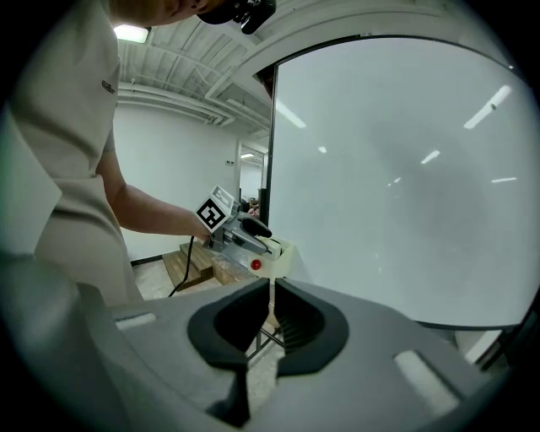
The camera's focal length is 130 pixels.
Point (164, 139) and point (272, 181) differ in depth, and the closer of them is point (272, 181).
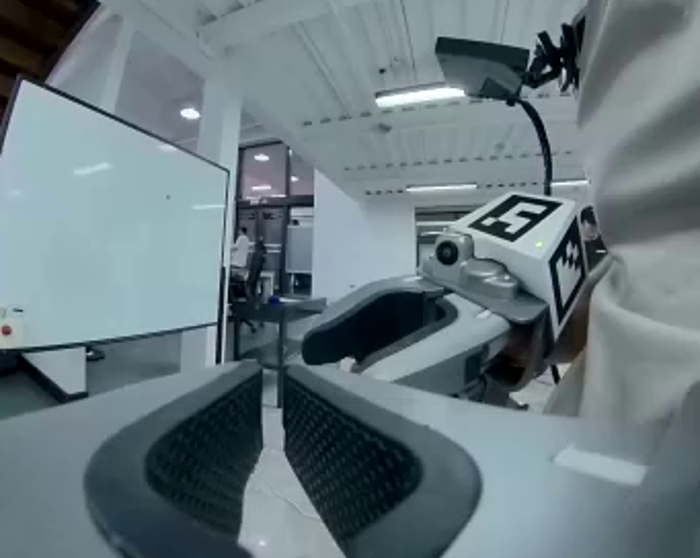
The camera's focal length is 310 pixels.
Point (99, 37) and point (530, 19) differ in depth, and the closer of them is point (99, 37).
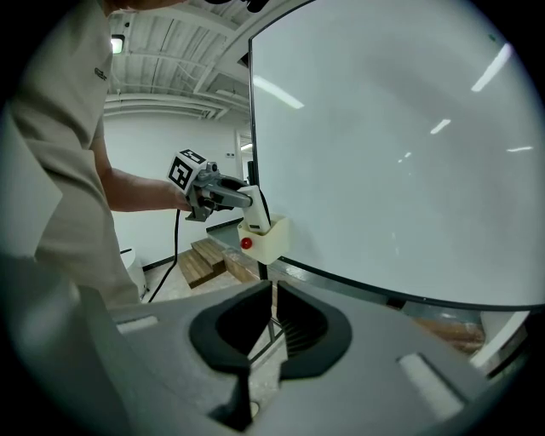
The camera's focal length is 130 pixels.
Point (194, 266) and point (157, 191) differ in depth, and the closer of them is point (157, 191).
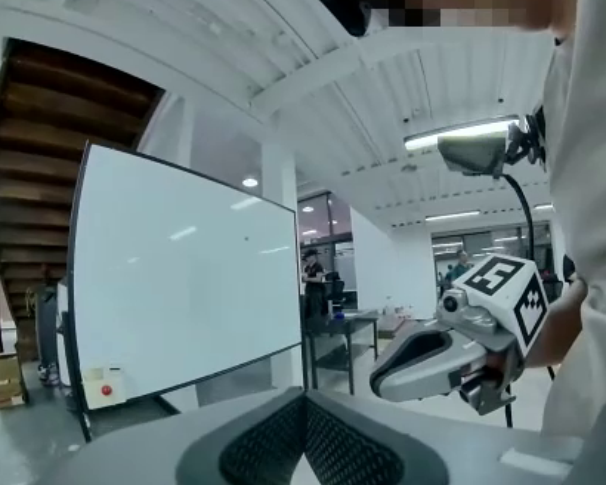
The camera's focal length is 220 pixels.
Point (138, 383) and point (173, 210) differ in depth, and the closer of them is point (138, 383).
